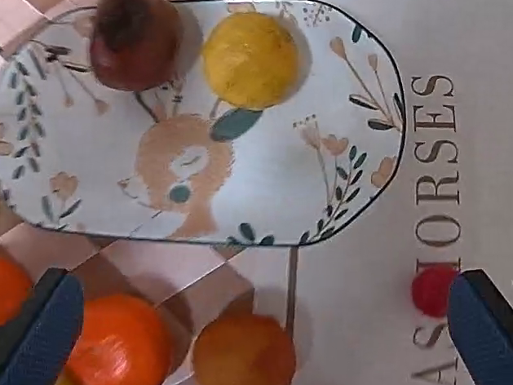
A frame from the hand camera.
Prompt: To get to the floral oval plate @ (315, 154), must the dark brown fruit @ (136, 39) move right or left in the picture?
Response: Right

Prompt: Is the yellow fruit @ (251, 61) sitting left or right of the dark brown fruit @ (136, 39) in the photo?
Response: Right

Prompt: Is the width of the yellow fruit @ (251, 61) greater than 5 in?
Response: Nope

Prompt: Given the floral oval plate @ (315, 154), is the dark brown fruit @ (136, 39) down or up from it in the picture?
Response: Up

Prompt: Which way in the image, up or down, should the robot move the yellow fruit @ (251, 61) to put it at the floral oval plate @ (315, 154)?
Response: Down

